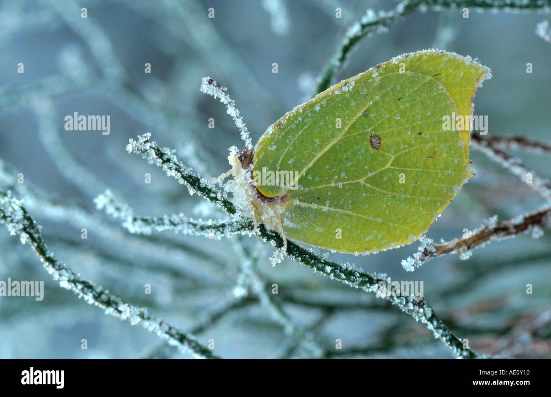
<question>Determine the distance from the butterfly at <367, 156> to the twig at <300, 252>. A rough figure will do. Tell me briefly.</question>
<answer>Looks like 14 mm.</answer>
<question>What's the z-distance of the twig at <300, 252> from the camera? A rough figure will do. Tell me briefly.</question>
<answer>Approximately 65 mm.</answer>
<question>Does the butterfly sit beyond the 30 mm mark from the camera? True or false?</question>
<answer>True.</answer>
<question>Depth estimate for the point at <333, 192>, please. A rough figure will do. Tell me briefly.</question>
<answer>Approximately 68 mm.</answer>
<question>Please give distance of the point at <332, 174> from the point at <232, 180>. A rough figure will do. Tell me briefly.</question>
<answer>12 mm</answer>
